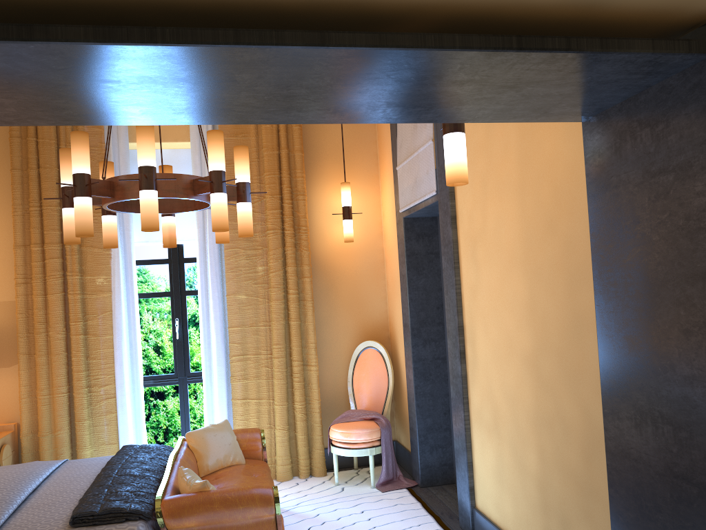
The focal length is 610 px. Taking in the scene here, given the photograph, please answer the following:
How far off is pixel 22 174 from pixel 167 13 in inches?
171

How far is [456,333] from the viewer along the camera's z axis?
3.89 metres

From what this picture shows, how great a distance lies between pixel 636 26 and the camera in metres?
1.53

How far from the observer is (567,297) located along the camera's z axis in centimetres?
264

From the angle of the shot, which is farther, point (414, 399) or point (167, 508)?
point (414, 399)

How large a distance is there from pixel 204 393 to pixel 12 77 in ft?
13.7

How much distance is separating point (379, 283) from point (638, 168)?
3.95 meters

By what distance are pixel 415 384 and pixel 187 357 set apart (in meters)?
2.13

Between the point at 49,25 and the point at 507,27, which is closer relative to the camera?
the point at 49,25

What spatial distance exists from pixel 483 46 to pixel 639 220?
0.78 metres

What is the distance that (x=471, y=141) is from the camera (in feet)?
11.7

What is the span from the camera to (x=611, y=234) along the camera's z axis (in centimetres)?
195

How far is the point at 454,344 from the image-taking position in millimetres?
3932

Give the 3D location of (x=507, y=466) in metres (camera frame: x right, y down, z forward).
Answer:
(0.84, 1.03, 3.34)

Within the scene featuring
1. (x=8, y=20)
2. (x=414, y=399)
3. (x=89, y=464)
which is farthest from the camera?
(x=414, y=399)

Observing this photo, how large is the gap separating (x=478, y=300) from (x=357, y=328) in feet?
7.12

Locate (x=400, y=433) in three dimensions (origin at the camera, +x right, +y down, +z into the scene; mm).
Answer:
(427, 1409, 5530)

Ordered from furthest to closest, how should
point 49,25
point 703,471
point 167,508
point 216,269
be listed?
point 216,269, point 167,508, point 703,471, point 49,25

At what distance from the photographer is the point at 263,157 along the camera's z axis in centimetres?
533

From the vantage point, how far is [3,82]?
1.40m

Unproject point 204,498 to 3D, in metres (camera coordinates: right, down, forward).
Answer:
(-0.75, 1.11, 3.07)

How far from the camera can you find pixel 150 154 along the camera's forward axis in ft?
9.90

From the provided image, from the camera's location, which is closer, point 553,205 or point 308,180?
point 553,205
